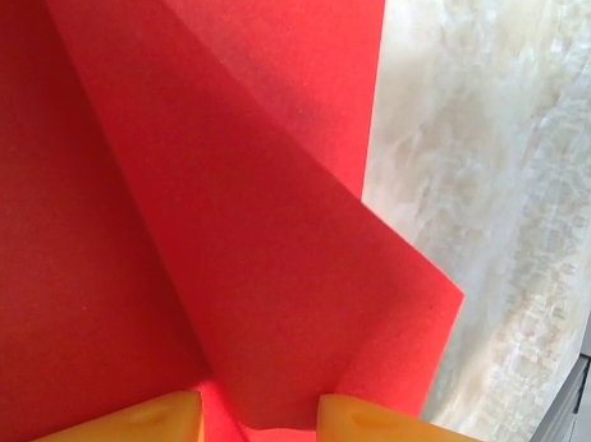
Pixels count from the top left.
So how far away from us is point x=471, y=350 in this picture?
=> About 23.3 centimeters.
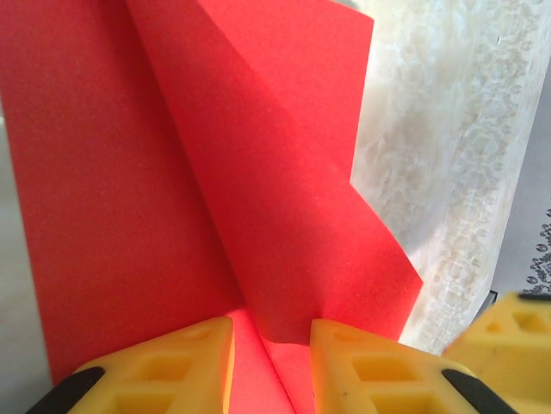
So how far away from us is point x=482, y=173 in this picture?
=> About 28.8 centimeters.
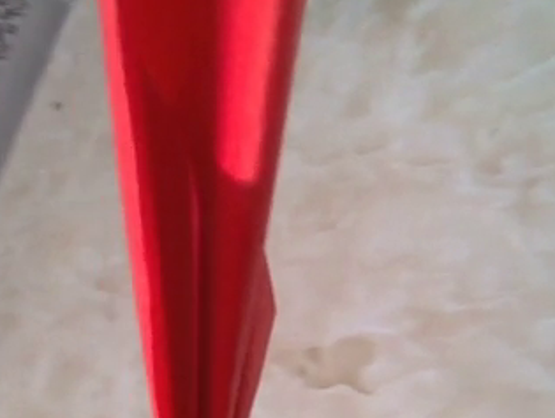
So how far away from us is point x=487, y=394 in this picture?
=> About 26.5 centimeters.
